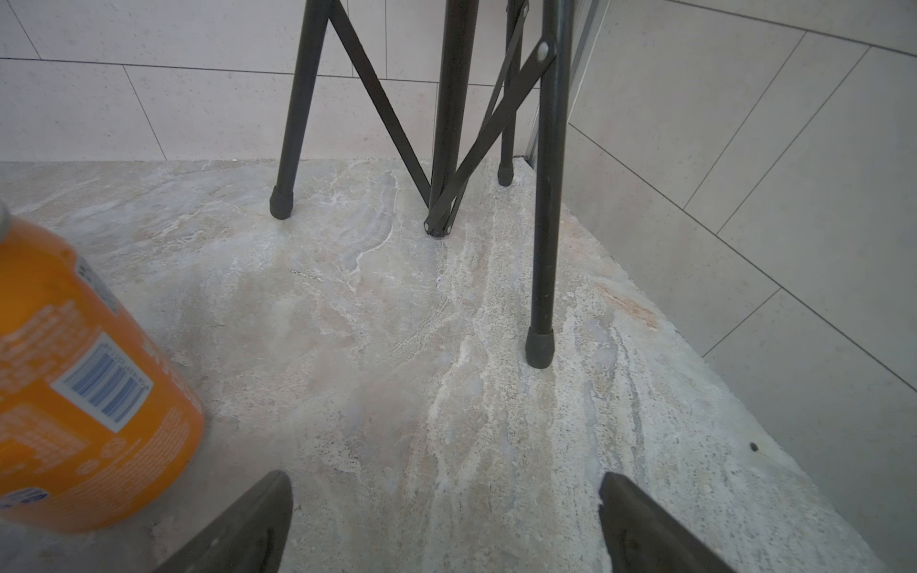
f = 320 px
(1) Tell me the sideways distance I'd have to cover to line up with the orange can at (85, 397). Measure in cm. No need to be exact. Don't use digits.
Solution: Left: twelve centimetres.
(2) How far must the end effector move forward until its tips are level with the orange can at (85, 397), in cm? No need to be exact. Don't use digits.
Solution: Two centimetres.
